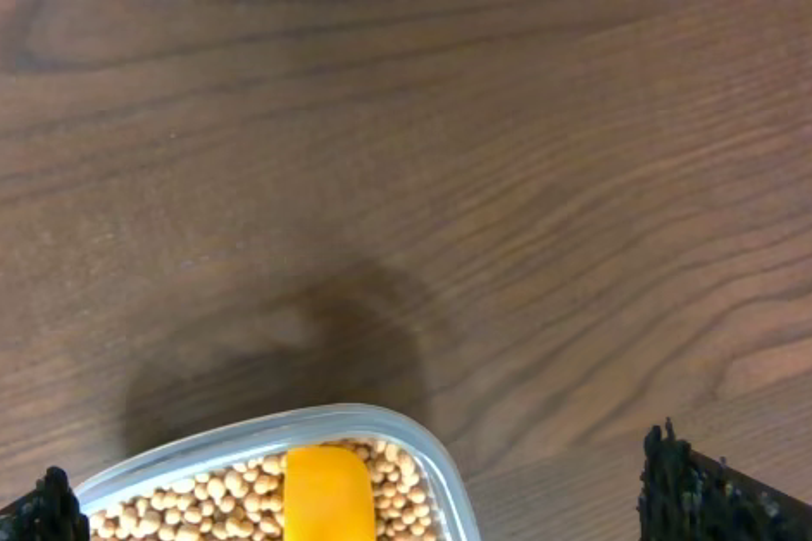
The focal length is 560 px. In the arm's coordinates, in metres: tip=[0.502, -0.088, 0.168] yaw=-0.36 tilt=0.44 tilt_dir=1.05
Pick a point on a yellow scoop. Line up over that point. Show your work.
Yellow scoop: at (330, 493)
Spot straight below the gripper: (320, 401)
Error right in the picture ≈ 0.003 m
Error up in the picture ≈ -0.030 m
Picture right, in the arm's axes = (cos(yaw), sin(yaw)) = (cos(-0.36), sin(-0.36)) = (0.936, -0.352)
Picture up, in the arm's axes = (-sin(yaw), cos(yaw)) = (0.352, 0.936)
Move = error right × picture right + error up × picture up = 0.003 × (0.936, -0.352) + (-0.030) × (0.352, 0.936) = (-0.008, -0.029) m
Goal = tip + move = (0.502, -0.088) + (-0.008, -0.029) = (0.494, -0.117) m
Length of the move = √((-0.008)² + (-0.029)²) = 0.030 m
Lined up before moving (within 0.02 m)? 0.030 ≥ 0.02, so no
